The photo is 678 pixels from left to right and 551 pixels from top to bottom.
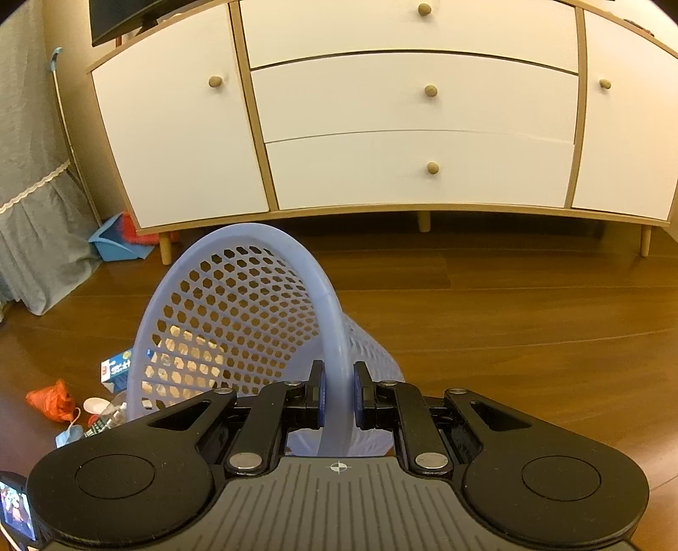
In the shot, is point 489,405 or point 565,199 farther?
point 565,199

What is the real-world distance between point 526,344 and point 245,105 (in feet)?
2.022

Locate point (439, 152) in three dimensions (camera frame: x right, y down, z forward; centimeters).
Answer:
(17.7, -24.2, 48.8)

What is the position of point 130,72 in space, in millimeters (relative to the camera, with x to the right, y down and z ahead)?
(-414, -440, 409)

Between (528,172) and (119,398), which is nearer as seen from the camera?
(119,398)

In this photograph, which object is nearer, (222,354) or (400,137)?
(222,354)

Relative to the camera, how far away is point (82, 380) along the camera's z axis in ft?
1.520

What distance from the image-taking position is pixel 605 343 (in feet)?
1.282

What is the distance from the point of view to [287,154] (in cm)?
52.7

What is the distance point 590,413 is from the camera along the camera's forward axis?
309mm

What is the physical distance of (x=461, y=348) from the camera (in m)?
0.445

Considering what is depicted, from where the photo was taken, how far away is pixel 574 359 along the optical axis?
38.6 centimetres

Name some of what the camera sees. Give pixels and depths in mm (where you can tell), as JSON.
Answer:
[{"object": "blue dustpan", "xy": [119, 244], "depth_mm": 794}, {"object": "lilac mesh basket", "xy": [237, 322]}, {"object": "white sideboard", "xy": [403, 110], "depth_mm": 450}]

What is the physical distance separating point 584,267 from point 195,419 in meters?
0.770

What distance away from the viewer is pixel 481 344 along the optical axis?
0.446 m

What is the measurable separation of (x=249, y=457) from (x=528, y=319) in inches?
21.15

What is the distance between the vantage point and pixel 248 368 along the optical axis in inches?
9.86

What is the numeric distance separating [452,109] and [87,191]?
3.605ft
